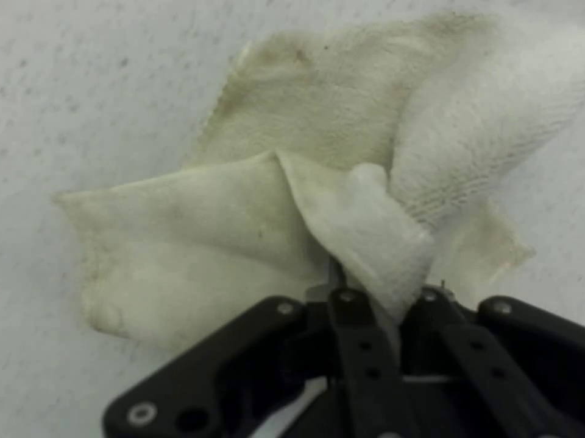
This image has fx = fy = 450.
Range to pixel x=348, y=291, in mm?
129 mm

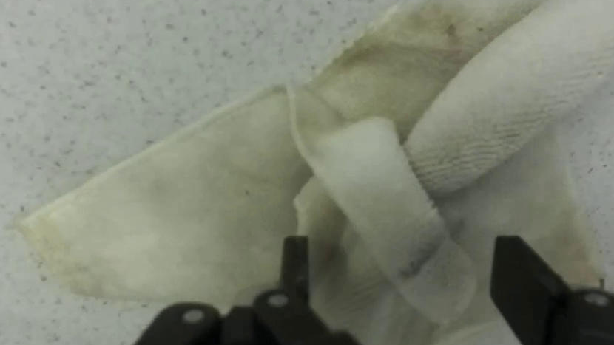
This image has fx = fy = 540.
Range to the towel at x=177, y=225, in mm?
218 mm

